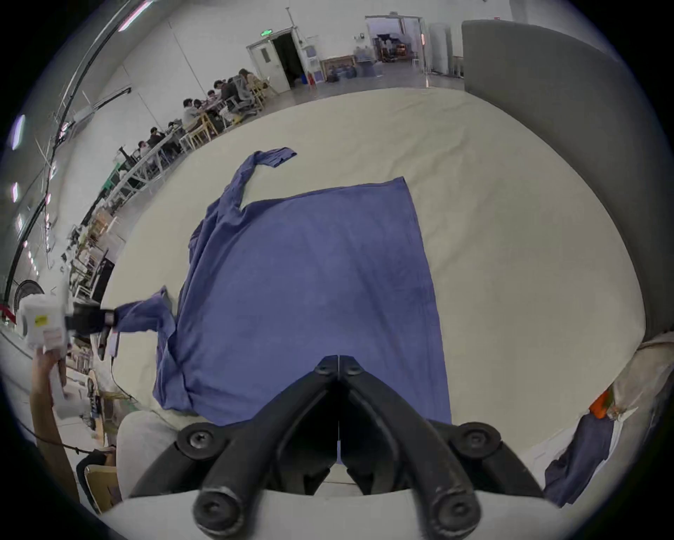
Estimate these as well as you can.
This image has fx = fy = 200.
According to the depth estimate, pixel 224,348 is 252 millimeters from the camera.
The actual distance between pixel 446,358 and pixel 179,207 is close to 848 millimeters.
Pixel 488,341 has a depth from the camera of 185 millimeters.
